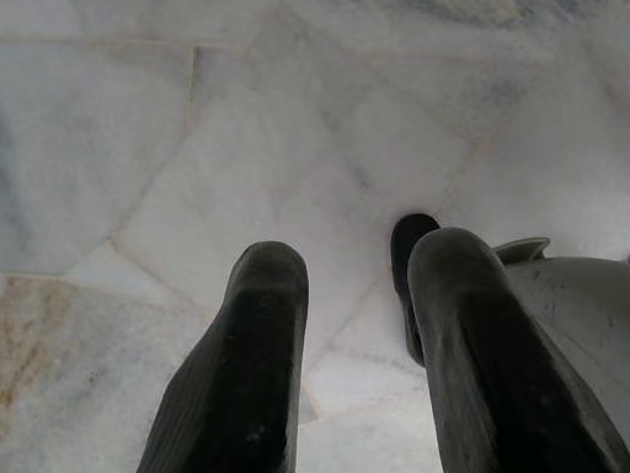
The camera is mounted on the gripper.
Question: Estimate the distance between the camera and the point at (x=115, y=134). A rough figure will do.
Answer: 669 mm.

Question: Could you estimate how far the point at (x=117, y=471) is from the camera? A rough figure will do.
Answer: 688 mm.

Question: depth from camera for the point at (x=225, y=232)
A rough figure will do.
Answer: 658 mm.

